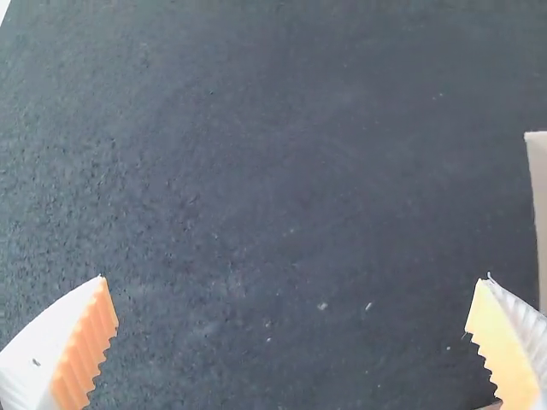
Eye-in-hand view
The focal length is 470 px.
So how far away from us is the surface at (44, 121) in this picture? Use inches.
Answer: Around 12.3 in.
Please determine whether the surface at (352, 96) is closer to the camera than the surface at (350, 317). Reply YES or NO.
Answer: NO.
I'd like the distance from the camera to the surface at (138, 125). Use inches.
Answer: Around 12.1 in.
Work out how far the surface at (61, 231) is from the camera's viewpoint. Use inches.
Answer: Around 11.2 in.
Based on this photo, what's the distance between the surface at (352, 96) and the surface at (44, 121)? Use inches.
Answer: Around 9.2 in.
